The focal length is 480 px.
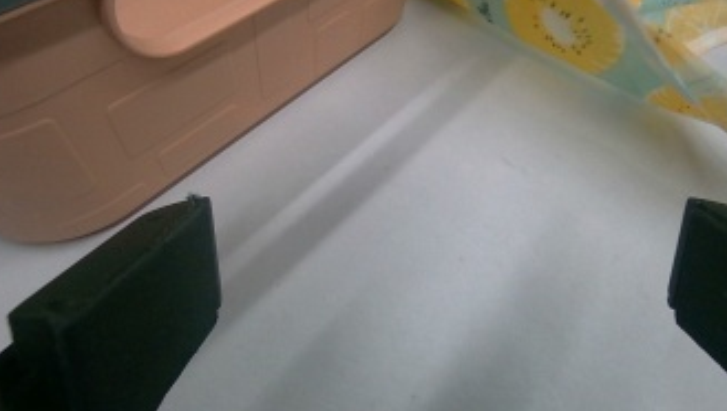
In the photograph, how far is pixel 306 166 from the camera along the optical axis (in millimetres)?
163

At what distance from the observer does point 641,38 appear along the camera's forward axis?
158 mm

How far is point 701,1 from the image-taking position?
0.722ft

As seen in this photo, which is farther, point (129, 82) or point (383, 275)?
point (383, 275)

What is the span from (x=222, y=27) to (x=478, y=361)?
0.363ft

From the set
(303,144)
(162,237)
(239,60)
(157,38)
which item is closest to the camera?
(162,237)

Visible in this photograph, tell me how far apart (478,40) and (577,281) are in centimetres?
11.1

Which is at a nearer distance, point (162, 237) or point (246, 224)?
point (162, 237)

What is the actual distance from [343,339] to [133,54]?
0.288ft

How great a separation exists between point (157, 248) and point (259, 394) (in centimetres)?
6.7

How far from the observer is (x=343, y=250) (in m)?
0.147

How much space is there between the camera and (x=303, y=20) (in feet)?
0.487

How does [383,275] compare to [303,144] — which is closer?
[383,275]

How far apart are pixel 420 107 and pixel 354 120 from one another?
0.026 m

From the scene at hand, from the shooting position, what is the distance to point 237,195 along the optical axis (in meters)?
0.156

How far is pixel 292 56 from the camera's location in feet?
0.514

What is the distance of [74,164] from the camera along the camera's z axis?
121mm

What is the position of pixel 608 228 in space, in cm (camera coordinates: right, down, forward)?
(8.2, 0.8, 15.5)

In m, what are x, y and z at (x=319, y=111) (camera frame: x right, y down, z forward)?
(-0.016, -0.034, 0.175)

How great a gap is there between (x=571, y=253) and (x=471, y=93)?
72 millimetres

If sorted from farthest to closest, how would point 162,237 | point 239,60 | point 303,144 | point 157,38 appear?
point 303,144
point 239,60
point 157,38
point 162,237

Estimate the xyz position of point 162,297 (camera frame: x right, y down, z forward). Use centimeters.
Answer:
(-2.9, 1.3, 7.4)

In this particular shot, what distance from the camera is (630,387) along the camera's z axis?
0.422 feet
